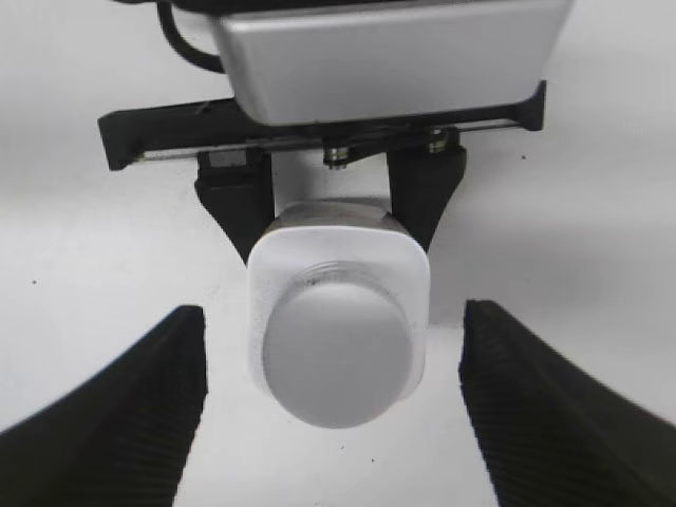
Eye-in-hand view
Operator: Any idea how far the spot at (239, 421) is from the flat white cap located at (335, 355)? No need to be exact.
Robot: around 0.15 metres
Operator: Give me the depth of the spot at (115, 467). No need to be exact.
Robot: around 0.08 metres
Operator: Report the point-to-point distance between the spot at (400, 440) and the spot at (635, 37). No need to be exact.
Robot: around 0.22 metres
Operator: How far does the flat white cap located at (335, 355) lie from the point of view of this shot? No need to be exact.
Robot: around 0.13 metres
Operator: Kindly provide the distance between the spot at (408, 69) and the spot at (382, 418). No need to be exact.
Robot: around 0.20 metres
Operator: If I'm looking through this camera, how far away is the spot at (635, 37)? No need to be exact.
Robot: around 0.23 metres
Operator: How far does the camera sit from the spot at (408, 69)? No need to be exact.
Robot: around 0.10 metres
